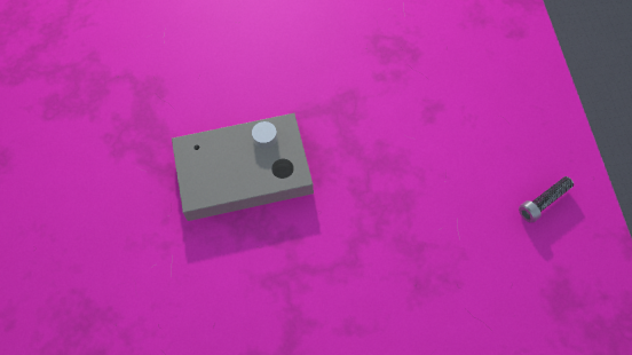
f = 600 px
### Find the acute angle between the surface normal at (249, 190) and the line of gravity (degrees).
1

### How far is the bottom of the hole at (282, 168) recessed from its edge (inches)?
0.6

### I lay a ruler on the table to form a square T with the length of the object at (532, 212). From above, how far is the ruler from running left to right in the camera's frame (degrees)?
55

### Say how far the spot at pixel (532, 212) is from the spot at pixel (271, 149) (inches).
7.6

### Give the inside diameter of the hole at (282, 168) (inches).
0.6

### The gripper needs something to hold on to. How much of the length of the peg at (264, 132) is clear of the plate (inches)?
0.3

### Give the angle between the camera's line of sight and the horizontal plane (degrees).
63

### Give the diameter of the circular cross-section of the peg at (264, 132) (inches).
0.7

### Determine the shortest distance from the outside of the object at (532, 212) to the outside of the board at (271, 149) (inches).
5.9

